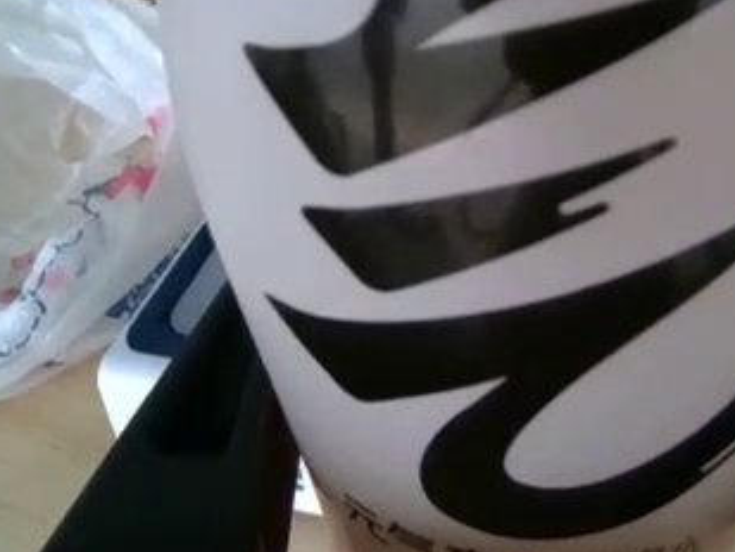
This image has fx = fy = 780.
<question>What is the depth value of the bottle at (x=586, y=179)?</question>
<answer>Estimated at 55 millimeters.</answer>
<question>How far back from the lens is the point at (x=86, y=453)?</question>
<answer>The camera is 340 millimeters from the point at (x=86, y=453).</answer>
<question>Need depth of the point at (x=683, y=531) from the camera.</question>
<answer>Estimated at 80 millimeters.</answer>
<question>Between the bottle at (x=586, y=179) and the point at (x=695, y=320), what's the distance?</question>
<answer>Around 17 millimeters, point to point.</answer>
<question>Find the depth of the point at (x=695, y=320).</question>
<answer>About 62 millimeters from the camera.</answer>
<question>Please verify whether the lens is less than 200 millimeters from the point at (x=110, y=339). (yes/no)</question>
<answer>no</answer>
